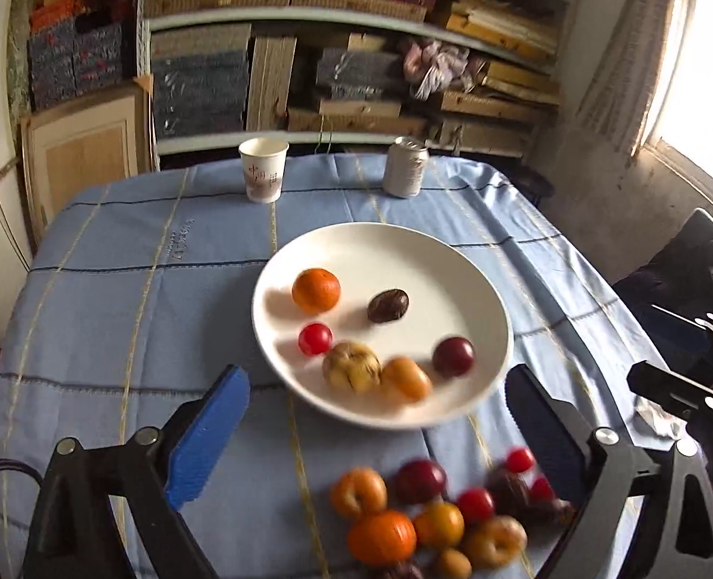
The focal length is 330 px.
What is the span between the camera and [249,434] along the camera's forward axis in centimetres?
23.7

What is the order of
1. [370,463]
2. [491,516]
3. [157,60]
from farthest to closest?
[157,60]
[370,463]
[491,516]

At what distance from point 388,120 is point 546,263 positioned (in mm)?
1077

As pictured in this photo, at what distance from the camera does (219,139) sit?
44.71 inches

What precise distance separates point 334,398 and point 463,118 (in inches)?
55.29

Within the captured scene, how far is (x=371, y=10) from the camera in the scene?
88.9cm

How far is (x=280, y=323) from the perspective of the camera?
300mm

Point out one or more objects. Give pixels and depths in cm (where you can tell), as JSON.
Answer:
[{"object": "dark brown fruit", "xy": [388, 305], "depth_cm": 31.1}, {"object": "paper cup", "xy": [263, 170], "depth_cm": 42.0}, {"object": "red tomato", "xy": [315, 338], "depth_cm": 27.3}, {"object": "black chair", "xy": [700, 275]}, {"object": "dark red plum", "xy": [453, 357], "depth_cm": 27.0}, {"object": "white plate", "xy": [434, 248], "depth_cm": 38.8}]

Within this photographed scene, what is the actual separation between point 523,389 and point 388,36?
149.0 cm

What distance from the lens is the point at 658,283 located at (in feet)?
2.46

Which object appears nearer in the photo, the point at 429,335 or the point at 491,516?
the point at 491,516

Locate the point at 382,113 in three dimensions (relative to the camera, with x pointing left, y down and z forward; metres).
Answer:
(-0.102, -0.741, 1.234)

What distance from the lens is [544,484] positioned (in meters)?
0.20

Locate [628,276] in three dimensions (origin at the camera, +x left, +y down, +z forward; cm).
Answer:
(-99.0, -3.8, 89.0)

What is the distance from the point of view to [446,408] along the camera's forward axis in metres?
0.25

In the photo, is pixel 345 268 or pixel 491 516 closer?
pixel 491 516

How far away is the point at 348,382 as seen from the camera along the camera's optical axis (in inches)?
9.50

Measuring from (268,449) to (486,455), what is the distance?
0.18m
